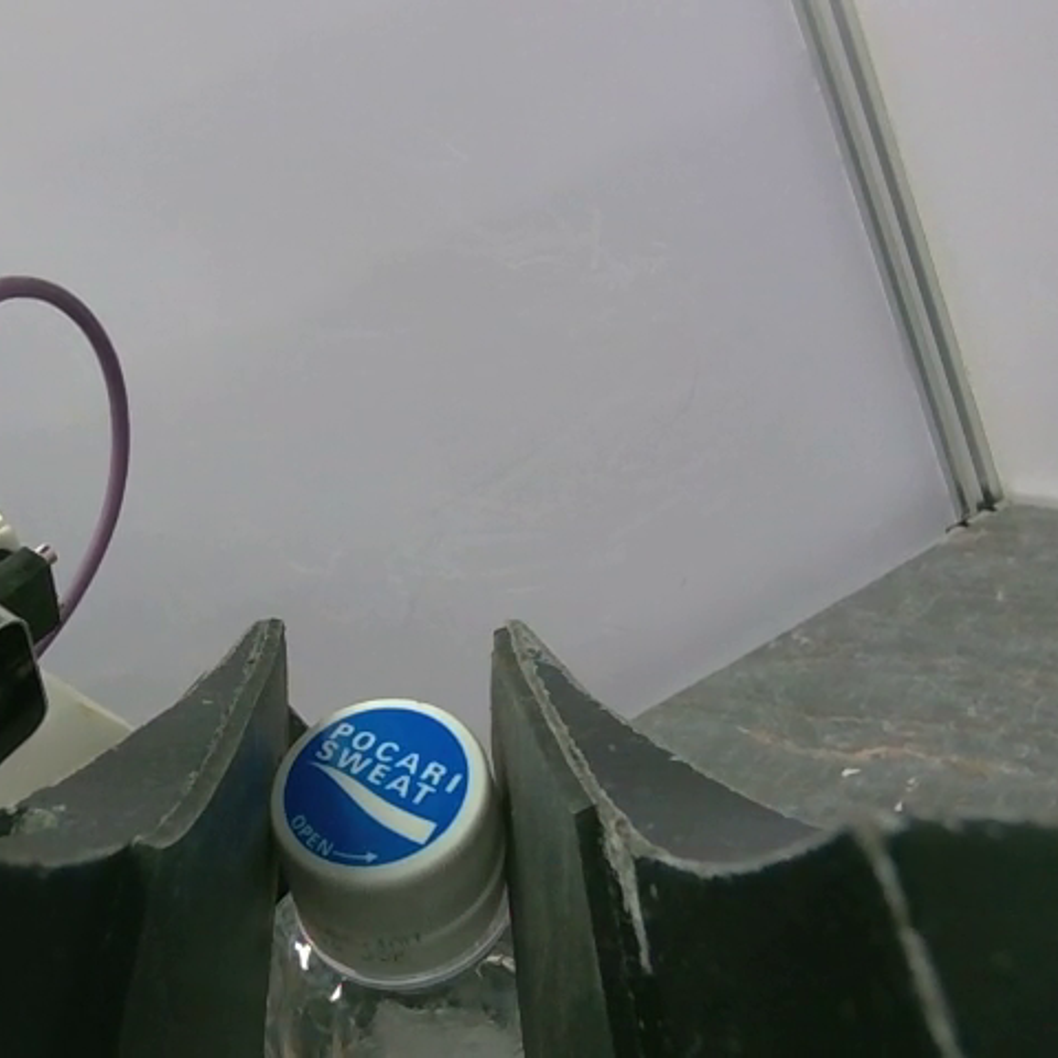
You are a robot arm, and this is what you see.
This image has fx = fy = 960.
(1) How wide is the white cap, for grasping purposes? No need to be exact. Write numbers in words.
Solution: Three centimetres.
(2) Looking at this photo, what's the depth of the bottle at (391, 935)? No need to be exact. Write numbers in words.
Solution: Eleven centimetres.
